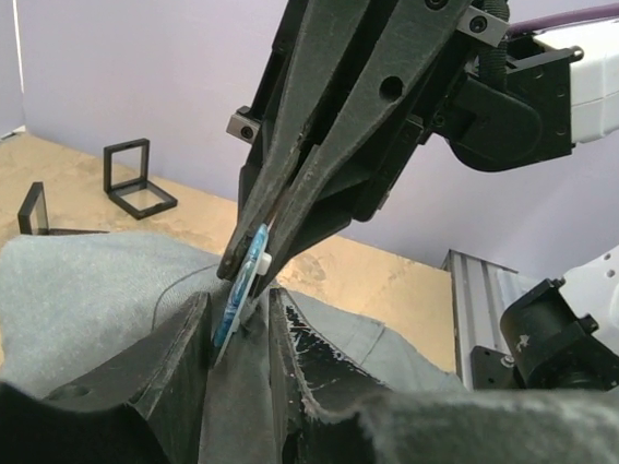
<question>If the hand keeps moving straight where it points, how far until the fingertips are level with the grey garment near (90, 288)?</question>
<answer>2.8 centimeters.</answer>
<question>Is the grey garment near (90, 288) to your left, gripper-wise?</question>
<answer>Yes.</answer>
